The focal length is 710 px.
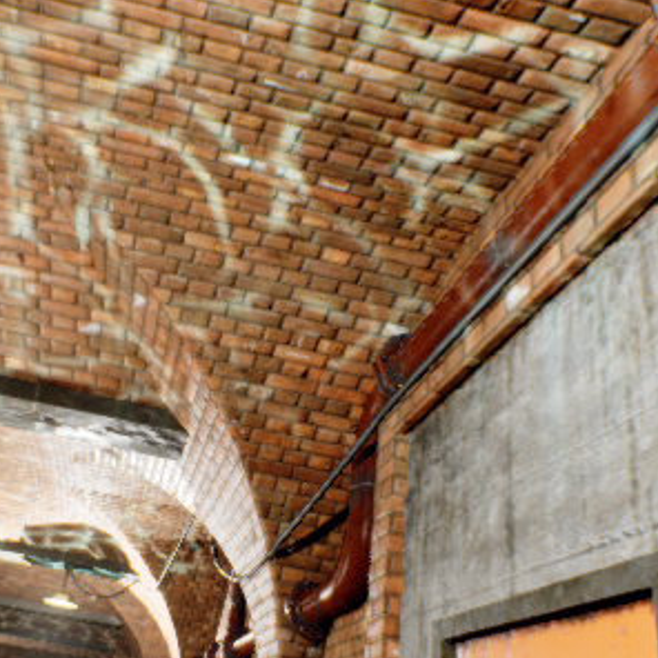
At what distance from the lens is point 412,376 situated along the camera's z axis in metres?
3.30

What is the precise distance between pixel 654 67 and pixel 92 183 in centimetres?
235

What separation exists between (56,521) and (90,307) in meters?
5.04

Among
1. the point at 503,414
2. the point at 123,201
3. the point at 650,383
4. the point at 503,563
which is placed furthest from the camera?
the point at 123,201

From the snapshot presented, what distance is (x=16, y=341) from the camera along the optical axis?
14.2 ft

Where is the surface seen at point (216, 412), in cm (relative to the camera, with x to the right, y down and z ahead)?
(-70, 52, 425)

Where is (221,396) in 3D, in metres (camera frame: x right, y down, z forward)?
(-0.66, 0.42, 4.16)

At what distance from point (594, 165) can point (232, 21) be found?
1.37m

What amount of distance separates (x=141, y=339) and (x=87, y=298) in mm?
410

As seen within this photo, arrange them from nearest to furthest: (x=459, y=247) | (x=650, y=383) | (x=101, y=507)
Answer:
1. (x=650, y=383)
2. (x=459, y=247)
3. (x=101, y=507)

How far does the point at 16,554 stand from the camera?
335 inches

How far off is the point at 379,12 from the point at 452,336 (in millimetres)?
1202

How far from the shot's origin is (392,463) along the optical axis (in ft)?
11.4

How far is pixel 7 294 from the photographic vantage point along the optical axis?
4.06m

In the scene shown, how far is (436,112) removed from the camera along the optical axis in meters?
3.12

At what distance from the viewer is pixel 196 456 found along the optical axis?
4.90 meters

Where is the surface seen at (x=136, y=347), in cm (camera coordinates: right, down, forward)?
(-123, 13, 439)

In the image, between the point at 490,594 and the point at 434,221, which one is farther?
the point at 434,221

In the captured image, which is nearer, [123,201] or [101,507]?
[123,201]

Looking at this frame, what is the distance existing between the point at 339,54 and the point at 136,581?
313 inches

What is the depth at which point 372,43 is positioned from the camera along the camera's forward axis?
2864mm

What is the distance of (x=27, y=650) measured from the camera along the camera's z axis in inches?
796

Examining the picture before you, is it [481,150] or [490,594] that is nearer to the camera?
[490,594]
